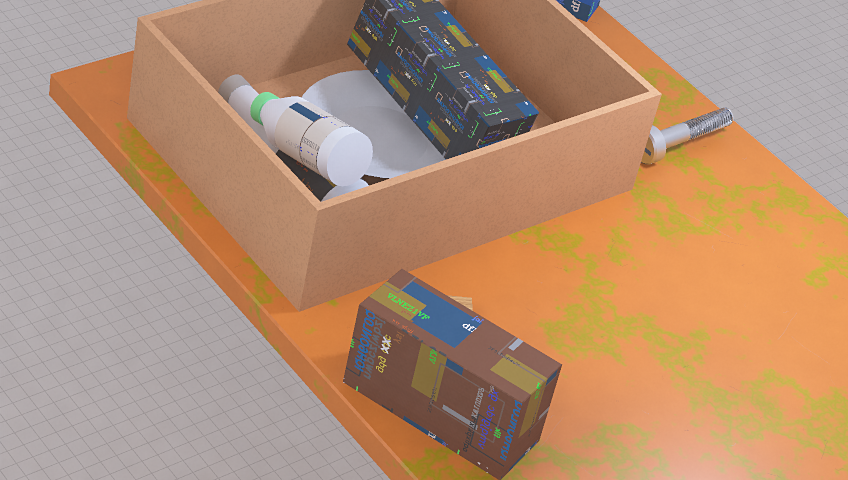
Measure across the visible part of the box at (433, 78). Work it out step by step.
True size ≈ 9.6 cm
Edges: (401, 107), (475, 41)
Apparent size = √((475 − 401)² + (107 − 41)²) = 99 px
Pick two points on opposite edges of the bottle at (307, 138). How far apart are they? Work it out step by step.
True size ≈ 5.0 cm
Edges: (295, 159), (324, 111)
Apparent size = √((324 − 295)² + (159 − 111)²) = 56 px
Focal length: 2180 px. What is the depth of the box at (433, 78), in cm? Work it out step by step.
Distance from the camera = focal length × true size / apparent size = 2180 × 9.6 / 99 = 211.4 cm
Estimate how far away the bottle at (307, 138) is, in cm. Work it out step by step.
Distance from the camera = focal length × true size / apparent size = 2180 × 5.0 / 56 = 194.6 cm
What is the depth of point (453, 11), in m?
2.29
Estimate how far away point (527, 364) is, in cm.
180.3
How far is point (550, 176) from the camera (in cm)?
205.1
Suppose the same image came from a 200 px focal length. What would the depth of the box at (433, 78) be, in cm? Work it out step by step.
Distance from the camera = focal length × true size / apparent size = 200 × 9.6 / 99 = 19.4 cm
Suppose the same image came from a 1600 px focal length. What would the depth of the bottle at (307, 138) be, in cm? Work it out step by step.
Distance from the camera = focal length × true size / apparent size = 1600 × 5.0 / 56 = 142.9 cm
